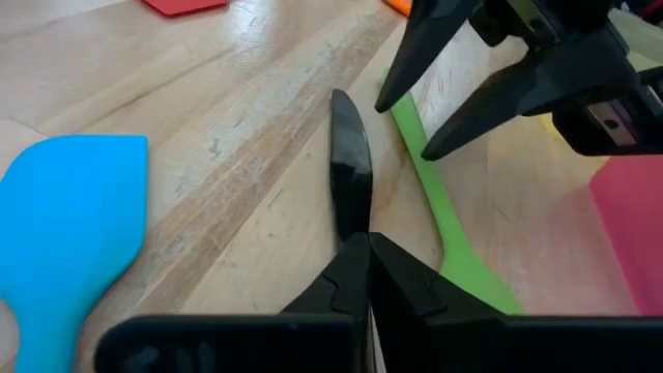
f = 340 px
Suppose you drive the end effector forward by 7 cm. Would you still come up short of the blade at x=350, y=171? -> no
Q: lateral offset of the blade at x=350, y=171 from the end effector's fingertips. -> I'd say 0.4 cm to the left.
